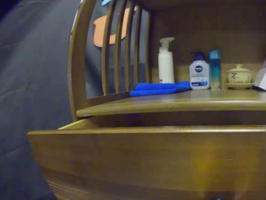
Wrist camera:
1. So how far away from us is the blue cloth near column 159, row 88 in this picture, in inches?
Maybe 18.2 in.
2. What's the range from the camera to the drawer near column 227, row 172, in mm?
It's 96 mm away.
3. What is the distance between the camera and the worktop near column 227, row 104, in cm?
About 19.2 cm.
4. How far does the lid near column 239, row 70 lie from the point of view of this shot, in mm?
About 404 mm from the camera.
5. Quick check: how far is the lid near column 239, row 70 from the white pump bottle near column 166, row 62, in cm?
It's about 21.7 cm.
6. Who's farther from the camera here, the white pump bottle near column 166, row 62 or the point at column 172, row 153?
The white pump bottle near column 166, row 62 is further away.
